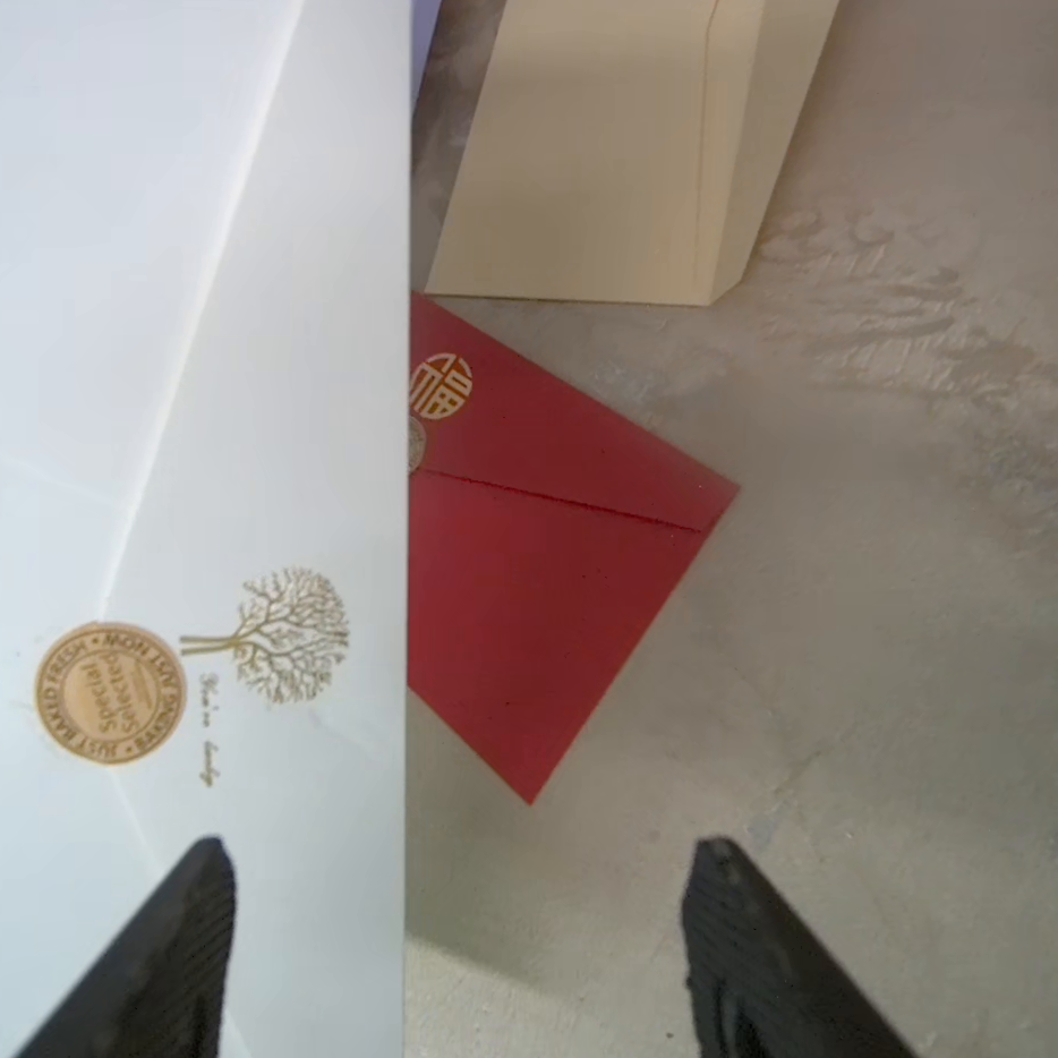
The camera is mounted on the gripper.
distance between the red envelope at (564, 554) and the cream envelope at (624, 85): 18.0 cm
camera range to the red envelope at (564, 554): 25.2 cm
the gold seal at (111, 694) grasp width: 2.7 cm
the cream envelope at (624, 85) depth value: 30.6 cm
